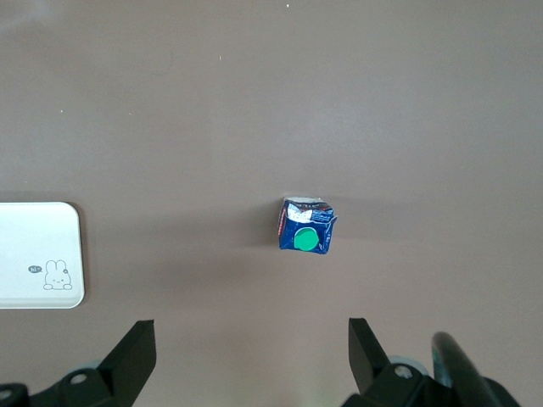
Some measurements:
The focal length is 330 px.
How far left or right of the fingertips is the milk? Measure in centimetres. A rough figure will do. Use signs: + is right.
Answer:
+6
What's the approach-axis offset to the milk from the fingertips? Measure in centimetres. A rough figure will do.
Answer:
28
